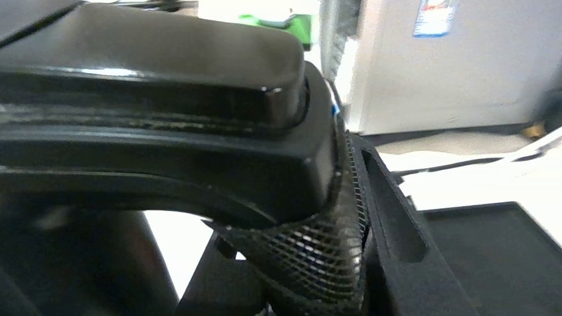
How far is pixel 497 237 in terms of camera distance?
395mm

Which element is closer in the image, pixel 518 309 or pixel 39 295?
pixel 39 295

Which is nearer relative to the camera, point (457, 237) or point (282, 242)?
point (282, 242)

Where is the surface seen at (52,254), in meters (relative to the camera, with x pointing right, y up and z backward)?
(-0.044, -0.019, -0.068)

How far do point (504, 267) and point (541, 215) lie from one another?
0.436 feet

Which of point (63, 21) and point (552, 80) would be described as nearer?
point (63, 21)

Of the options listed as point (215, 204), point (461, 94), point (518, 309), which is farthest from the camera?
point (461, 94)

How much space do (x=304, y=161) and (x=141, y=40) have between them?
3.5 centimetres

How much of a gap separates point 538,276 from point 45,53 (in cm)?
44.5

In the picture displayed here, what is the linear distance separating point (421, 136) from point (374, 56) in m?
0.169

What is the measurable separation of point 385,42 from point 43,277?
0.472m

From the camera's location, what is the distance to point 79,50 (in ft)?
0.181

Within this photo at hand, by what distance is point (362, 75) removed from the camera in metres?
0.486

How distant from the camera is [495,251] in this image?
380mm

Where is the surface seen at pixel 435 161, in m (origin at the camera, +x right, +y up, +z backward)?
(0.218, -0.005, -0.498)

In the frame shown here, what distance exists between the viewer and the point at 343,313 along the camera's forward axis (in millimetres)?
66

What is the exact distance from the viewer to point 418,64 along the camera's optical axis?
495 millimetres

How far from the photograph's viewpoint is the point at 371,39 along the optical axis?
18.05 inches

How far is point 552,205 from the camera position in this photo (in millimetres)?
463

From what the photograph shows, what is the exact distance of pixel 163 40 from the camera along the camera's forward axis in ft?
0.203

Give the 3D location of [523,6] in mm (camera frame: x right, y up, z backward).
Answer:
(331, 207, -479)

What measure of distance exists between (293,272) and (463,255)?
375 millimetres

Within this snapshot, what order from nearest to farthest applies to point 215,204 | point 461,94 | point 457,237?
point 215,204
point 457,237
point 461,94
